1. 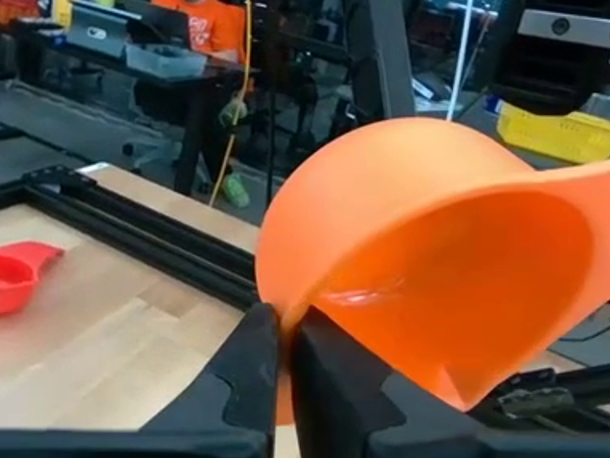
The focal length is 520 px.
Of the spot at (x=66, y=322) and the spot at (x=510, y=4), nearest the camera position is the spot at (x=510, y=4).
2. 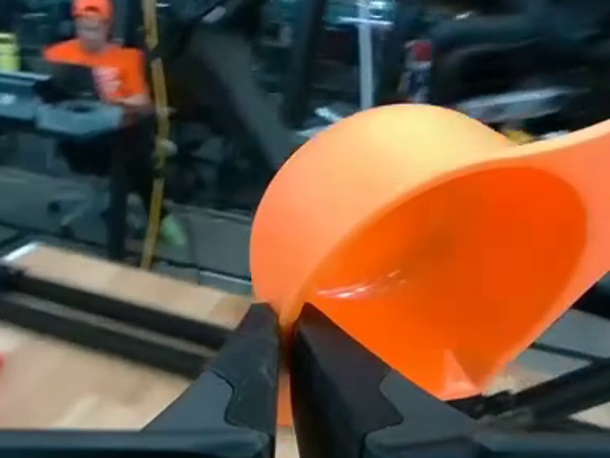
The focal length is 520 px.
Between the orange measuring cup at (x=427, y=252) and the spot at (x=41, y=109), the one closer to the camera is the orange measuring cup at (x=427, y=252).
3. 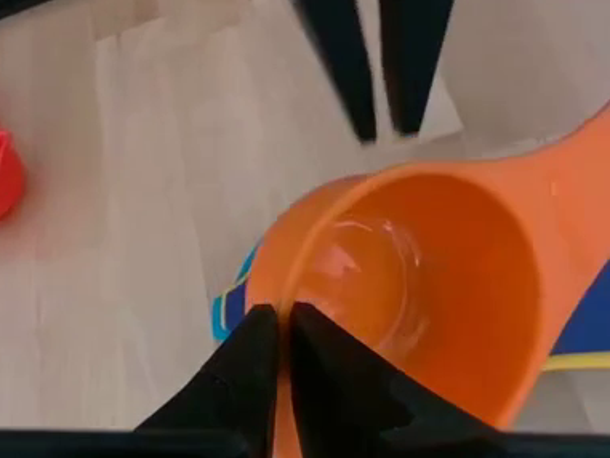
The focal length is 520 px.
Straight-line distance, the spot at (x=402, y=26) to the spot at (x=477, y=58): 16.2 cm.
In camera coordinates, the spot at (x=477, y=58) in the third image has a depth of 27.8 cm.
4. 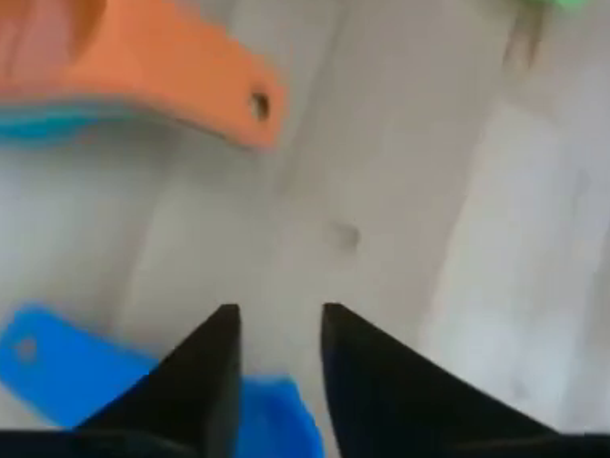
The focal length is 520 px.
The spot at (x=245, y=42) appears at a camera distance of 23.6 cm.
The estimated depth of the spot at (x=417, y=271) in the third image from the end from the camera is 16.5 cm.
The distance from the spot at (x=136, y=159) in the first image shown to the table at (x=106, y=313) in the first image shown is 261.7 cm.
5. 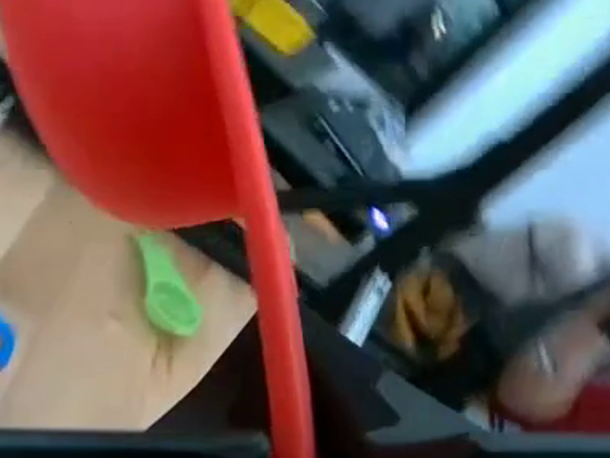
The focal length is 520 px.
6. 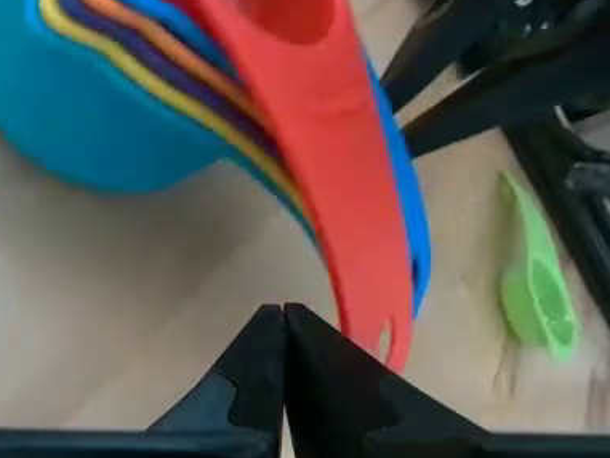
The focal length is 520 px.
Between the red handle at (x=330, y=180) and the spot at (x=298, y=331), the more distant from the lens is the red handle at (x=330, y=180).
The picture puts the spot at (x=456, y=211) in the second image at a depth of 15.5 cm.
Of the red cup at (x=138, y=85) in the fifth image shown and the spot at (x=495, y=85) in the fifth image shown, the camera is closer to the red cup at (x=138, y=85) in the fifth image shown.
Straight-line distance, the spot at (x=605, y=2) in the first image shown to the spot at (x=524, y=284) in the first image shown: 14.2 cm.
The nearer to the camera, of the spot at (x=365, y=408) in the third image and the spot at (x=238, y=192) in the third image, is the spot at (x=365, y=408) in the third image.
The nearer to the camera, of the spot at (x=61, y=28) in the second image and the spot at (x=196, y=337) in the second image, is the spot at (x=196, y=337) in the second image.
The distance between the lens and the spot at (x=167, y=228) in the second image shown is 235.6 cm.
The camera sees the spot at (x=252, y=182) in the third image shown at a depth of 27.0 cm.
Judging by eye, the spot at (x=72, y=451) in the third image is 3.3 cm from the camera.
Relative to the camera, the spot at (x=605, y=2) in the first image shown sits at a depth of 22.0 cm.
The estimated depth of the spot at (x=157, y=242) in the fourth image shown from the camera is 21.5 cm.
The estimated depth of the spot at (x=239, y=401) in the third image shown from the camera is 6.4 cm.
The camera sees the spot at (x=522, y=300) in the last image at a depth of 29.6 cm.
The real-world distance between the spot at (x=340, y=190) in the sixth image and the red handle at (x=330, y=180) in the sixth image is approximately 0.4 cm.
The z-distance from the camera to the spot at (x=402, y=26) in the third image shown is 13.3 cm.
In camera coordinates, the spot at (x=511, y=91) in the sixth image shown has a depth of 16.3 cm.
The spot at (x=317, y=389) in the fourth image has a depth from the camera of 24.0 cm.
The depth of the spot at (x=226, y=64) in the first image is 212.1 cm.
